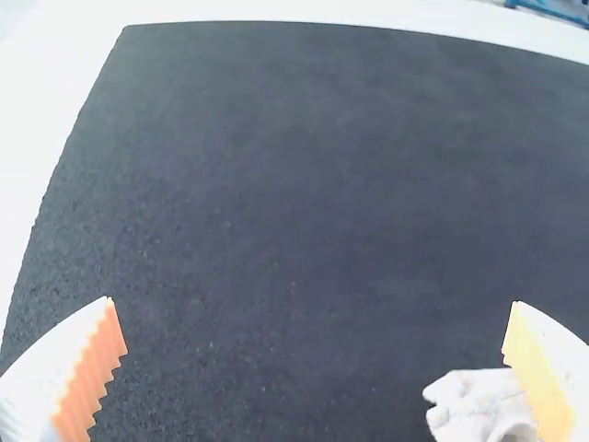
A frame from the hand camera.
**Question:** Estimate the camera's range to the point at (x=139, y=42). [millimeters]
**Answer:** Approx. 617 mm.

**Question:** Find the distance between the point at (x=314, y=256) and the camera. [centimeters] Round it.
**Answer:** Approx. 39 cm.

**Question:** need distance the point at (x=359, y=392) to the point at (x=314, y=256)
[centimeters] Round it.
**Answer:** Approx. 12 cm.

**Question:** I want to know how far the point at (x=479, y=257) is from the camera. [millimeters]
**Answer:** Approx. 411 mm.

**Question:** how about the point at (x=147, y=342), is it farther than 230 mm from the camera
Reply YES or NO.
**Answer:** YES.

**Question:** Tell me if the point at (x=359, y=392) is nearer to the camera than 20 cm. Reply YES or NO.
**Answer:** NO.

